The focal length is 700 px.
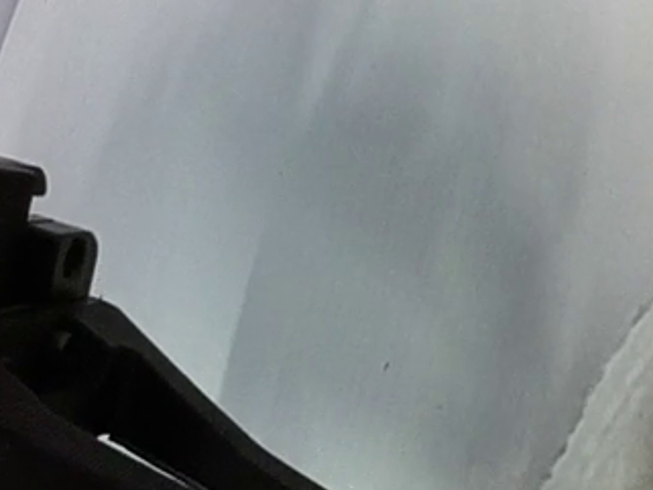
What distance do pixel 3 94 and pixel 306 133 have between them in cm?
38.8

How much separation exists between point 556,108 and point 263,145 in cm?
10.3

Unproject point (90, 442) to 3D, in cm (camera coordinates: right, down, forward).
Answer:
(-3.1, 2.5, 8.4)

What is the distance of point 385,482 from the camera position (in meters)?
0.16

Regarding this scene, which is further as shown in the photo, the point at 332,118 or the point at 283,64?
the point at 283,64

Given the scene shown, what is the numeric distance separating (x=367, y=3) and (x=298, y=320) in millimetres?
97

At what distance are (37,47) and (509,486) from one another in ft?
1.46

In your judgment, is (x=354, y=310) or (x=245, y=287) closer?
(x=354, y=310)

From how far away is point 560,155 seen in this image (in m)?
0.14

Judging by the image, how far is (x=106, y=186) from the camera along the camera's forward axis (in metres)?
0.31

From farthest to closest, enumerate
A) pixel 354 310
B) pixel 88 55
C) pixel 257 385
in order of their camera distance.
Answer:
pixel 88 55 → pixel 257 385 → pixel 354 310

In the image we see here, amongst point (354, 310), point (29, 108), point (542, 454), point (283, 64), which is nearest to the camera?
point (542, 454)

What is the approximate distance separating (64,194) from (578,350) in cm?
28.5

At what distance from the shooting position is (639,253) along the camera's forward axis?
0.415 ft

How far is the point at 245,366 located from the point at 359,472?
55mm

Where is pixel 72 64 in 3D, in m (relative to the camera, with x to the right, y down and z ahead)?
(-0.150, -0.107, 0.386)

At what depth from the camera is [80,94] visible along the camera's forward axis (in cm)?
36.0

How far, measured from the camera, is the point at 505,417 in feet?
0.46

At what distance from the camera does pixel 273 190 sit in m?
0.21

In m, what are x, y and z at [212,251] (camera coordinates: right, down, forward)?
(-0.038, 0.002, 0.231)

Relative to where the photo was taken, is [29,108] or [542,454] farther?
[29,108]

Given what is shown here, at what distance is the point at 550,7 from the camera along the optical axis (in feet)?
0.51

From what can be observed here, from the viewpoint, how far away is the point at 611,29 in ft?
0.46
